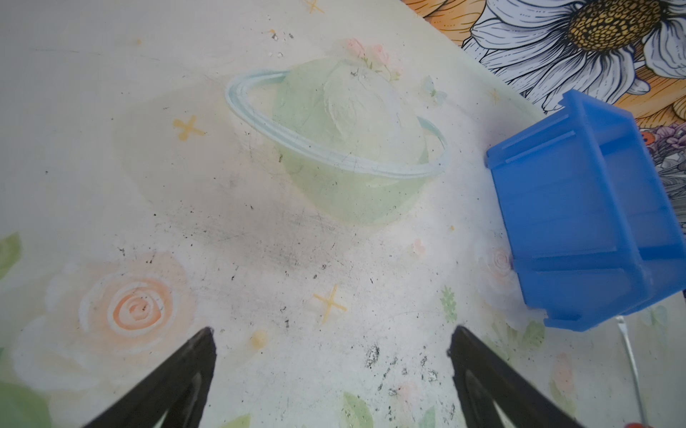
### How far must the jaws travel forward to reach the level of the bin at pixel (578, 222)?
15.6 centimeters

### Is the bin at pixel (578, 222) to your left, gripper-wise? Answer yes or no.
no

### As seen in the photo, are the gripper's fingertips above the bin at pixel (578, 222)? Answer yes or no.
no

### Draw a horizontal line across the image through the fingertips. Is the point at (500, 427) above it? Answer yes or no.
no

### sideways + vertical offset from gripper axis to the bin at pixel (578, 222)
right 26.1 centimeters, down 4.0 centimeters

